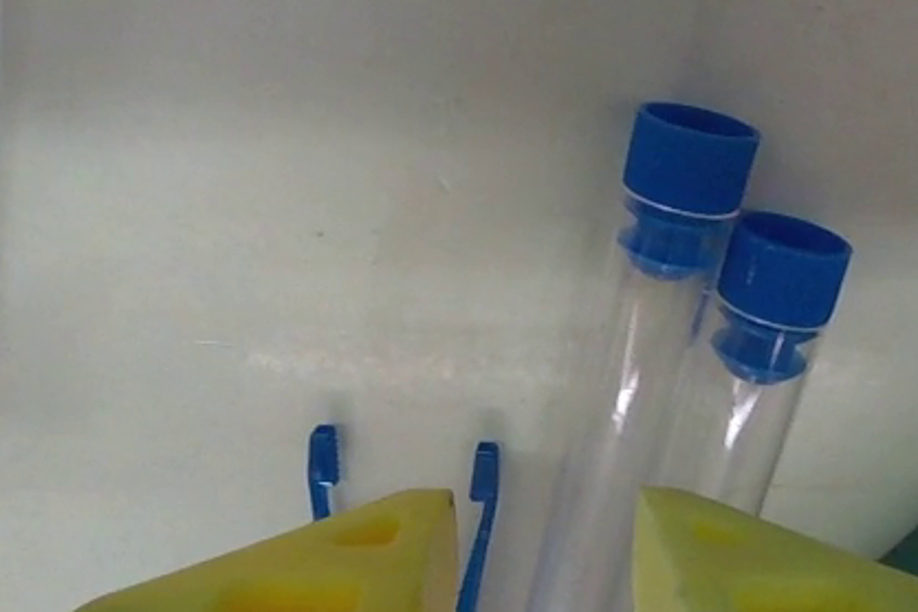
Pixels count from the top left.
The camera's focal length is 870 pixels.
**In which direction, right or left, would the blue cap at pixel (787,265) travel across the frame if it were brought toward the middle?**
left

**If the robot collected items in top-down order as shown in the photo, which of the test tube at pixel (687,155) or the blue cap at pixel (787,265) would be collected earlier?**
the test tube

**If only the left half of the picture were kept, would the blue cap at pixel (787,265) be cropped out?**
yes

